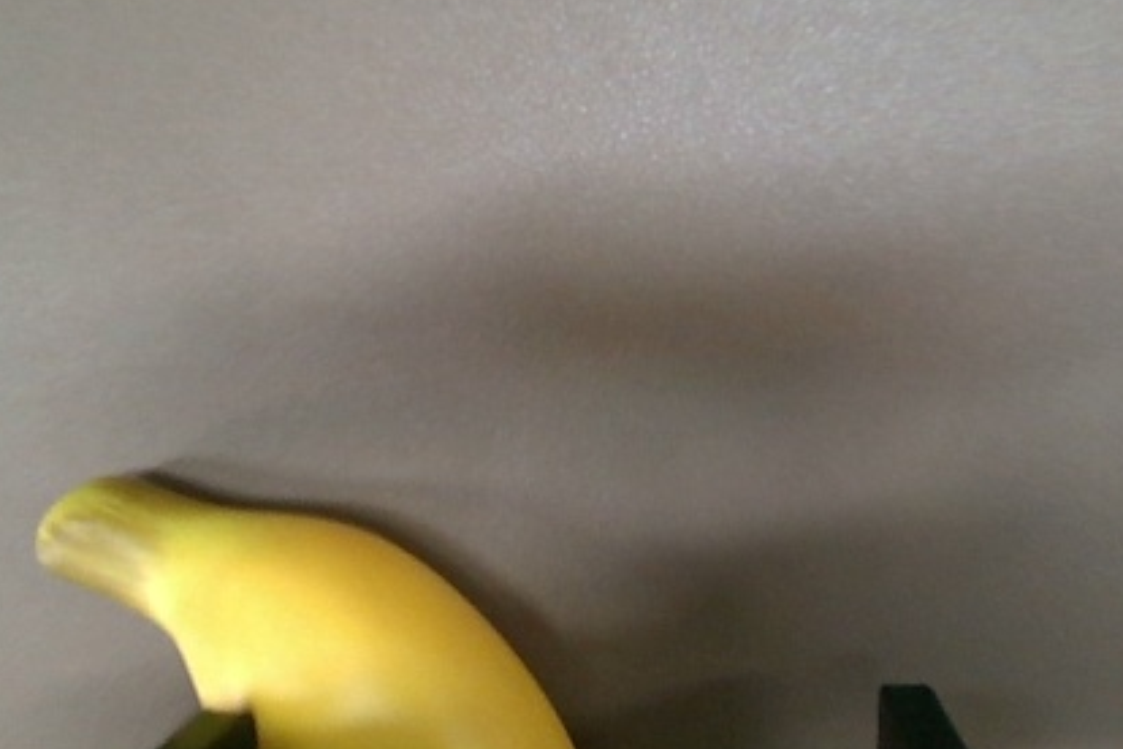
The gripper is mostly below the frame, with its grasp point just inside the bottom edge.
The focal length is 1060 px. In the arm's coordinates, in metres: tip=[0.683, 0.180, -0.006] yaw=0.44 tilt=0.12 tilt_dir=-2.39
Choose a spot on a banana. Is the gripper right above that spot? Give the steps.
Banana: pixel (402, 725)
Spot straight below the gripper: (574, 713)
Offset right in the picture ≈ -0.021 m
Offset up in the picture ≈ 0.008 m
Picture right, in the arm's axes = (cos(yaw), sin(yaw)) = (cos(0.44), sin(0.44)) = (0.905, 0.426)
Picture up, in the arm's axes = (-sin(yaw), cos(yaw)) = (-0.426, 0.905)
Move = offset right × picture right + offset up × picture up = -0.021 × (0.905, 0.426) + 0.008 × (-0.426, 0.905) = (-0.022, -0.002) m
New position = tip + move = (0.683, 0.180) + (-0.022, -0.002) = (0.661, 0.178) m
Distance to move = √((-0.022)² + (-0.002)²) = 0.022 m
Lined up (within 0.02 m)? 0.022 ≥ 0.02, so no
